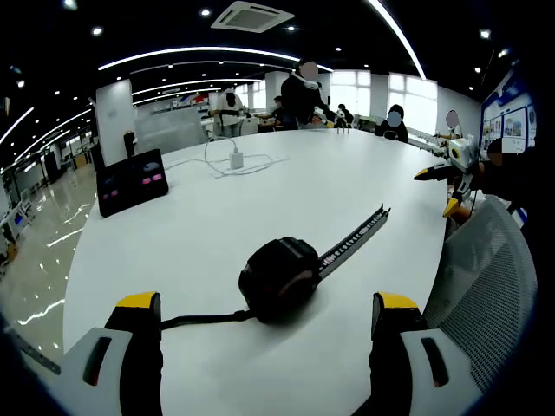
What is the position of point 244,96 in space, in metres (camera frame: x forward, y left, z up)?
(5.643, 1.035, 4.127)

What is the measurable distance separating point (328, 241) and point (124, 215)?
1.637ft

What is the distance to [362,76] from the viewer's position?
4.083m

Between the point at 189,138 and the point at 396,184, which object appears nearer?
the point at 396,184

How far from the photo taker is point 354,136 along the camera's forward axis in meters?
1.353

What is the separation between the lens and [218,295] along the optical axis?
216 millimetres

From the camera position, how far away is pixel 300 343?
16.1 cm

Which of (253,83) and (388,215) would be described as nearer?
(388,215)

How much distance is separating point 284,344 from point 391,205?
401 mm

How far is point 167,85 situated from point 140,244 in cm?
639.9

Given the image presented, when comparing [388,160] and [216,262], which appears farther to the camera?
[388,160]

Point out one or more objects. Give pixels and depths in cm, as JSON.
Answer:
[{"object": "black strap", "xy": [204, 320], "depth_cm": 17.5}]

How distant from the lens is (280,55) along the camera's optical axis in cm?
372.7

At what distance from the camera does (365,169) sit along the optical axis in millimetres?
621

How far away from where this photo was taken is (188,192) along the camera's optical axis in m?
0.468

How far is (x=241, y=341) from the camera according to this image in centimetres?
16.1

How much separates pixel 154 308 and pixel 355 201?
43.8 cm

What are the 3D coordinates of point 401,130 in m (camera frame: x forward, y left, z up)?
(1.437, -1.339, 0.844)
